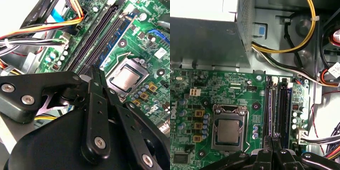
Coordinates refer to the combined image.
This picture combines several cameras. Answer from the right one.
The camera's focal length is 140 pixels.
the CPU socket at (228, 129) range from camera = 21 cm
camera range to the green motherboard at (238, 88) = 21 cm
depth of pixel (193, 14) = 7 cm
